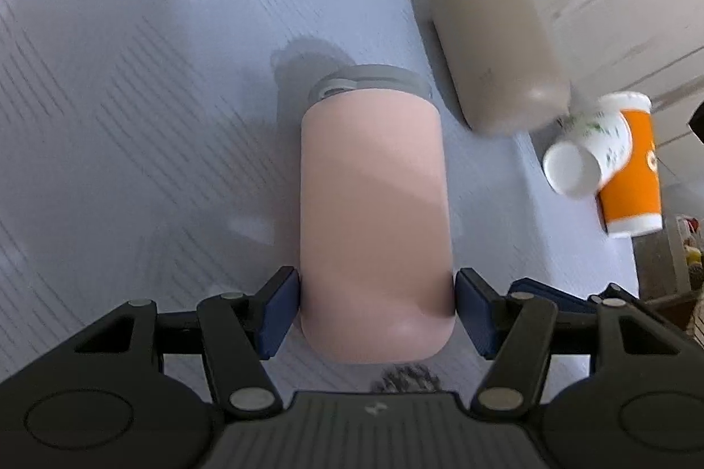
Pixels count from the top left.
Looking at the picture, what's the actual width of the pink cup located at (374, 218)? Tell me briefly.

Roughly 0.054 m.

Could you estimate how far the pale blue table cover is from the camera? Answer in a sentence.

I'd say 0.153 m.

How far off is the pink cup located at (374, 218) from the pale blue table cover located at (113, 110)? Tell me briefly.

0.118 m

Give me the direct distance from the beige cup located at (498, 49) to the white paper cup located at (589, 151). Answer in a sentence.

I'd say 0.121 m.

